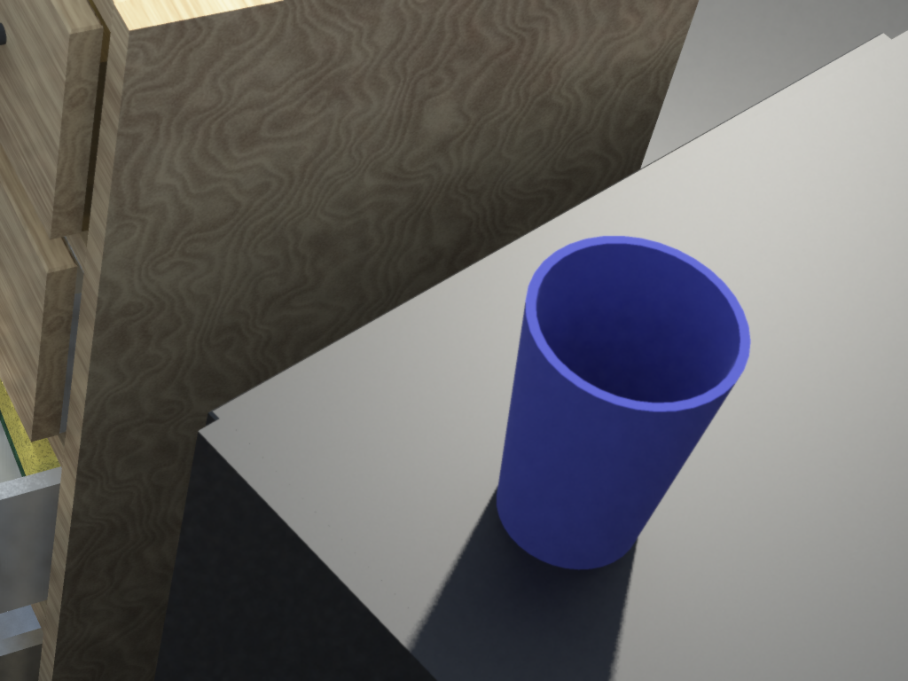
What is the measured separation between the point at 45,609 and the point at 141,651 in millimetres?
53

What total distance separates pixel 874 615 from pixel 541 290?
0.510 feet

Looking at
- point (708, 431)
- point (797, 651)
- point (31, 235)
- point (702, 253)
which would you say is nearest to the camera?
point (797, 651)

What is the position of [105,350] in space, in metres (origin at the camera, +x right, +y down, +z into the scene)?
(-0.131, 0.004, 0.922)

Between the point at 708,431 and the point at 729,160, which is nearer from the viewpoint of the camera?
the point at 708,431

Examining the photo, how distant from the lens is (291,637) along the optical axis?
0.775 m

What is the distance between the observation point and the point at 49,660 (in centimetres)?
108.2

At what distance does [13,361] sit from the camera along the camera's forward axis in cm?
97.3

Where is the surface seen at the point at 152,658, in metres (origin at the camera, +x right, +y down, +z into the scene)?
(-0.136, 0.144, 1.113)

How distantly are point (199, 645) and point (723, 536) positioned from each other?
183 mm

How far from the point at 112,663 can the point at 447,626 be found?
402 millimetres

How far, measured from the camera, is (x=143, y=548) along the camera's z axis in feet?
3.409

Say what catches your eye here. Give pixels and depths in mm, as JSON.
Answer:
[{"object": "cup", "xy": [627, 347], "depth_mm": 749}]

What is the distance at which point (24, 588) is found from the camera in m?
1.062

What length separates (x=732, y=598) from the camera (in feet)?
2.490

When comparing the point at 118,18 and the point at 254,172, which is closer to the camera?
the point at 118,18

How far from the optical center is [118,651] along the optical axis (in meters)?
1.094

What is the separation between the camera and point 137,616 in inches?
42.50
